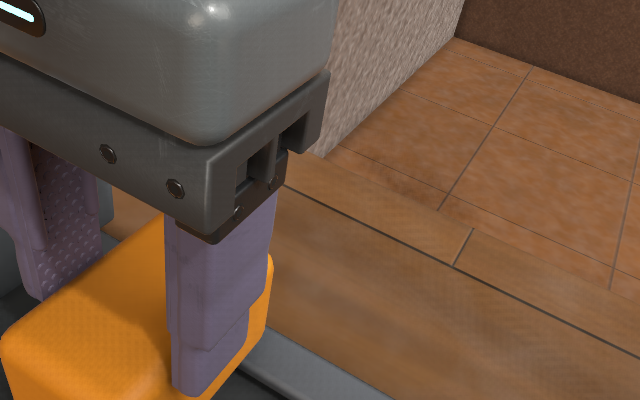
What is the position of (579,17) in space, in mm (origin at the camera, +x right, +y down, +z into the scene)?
(971, -683, 2190)

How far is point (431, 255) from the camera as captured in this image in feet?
1.31

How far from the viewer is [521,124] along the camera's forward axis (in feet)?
6.47

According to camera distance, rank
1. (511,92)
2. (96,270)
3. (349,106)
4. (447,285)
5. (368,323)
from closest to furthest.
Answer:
(96,270) → (368,323) → (447,285) → (349,106) → (511,92)

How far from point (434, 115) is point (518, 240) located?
1.925 feet

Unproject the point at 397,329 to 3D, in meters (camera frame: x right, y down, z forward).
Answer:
(0.046, 0.077, 0.346)

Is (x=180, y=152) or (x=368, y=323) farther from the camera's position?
(x=368, y=323)

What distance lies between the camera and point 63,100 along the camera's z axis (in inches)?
4.73

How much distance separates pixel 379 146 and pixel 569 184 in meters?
0.58

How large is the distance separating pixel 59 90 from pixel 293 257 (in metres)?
0.27

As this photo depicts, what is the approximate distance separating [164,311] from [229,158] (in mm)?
104

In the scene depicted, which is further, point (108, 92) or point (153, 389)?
point (153, 389)

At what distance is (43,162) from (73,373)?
6.4 cm

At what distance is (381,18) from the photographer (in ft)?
5.17

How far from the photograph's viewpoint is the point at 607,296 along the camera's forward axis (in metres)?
0.40

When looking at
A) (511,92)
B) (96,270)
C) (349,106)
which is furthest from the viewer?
(511,92)

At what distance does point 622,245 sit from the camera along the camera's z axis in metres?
1.55

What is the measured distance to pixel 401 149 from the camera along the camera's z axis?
1740mm

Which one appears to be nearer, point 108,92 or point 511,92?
point 108,92

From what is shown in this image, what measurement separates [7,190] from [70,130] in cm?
6.3

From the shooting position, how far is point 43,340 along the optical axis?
0.18 meters

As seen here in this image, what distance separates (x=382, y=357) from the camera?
0.33m

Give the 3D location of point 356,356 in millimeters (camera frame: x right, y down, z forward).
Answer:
(20, 88, 327)
